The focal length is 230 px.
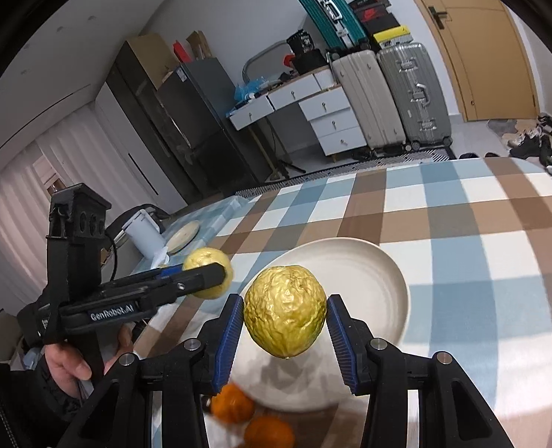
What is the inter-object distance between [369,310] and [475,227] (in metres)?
0.166

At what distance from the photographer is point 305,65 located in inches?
53.20

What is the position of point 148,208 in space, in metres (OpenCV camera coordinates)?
(-1.074, -0.156, 1.709)

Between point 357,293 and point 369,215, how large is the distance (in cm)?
14.2

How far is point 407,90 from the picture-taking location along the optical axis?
3.596 feet

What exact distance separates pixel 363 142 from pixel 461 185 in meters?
1.427

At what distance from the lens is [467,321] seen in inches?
5.09

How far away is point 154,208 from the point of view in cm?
174.3

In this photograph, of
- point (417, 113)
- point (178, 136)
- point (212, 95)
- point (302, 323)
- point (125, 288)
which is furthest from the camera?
point (178, 136)

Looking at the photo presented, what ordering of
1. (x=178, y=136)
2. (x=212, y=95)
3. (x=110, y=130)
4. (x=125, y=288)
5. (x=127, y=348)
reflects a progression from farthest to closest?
(x=110, y=130) → (x=178, y=136) → (x=212, y=95) → (x=127, y=348) → (x=125, y=288)

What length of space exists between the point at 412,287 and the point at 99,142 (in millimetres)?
3841

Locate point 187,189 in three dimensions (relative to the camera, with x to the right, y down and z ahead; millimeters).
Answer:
(-1139, -463, 2785)

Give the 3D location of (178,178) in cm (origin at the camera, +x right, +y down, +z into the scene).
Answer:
(-123.7, -60.3, 269.5)

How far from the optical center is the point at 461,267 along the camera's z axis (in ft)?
0.560

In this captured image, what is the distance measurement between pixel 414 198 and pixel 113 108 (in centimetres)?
346.8

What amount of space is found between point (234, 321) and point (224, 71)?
250.6cm

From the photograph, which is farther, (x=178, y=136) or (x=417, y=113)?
(x=178, y=136)

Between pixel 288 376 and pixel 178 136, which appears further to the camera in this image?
pixel 178 136

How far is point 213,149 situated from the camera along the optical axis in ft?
6.846

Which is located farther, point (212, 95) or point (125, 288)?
point (212, 95)

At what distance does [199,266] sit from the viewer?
187 millimetres

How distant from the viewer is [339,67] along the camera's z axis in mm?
1211

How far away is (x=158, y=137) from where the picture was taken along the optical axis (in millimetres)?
2336
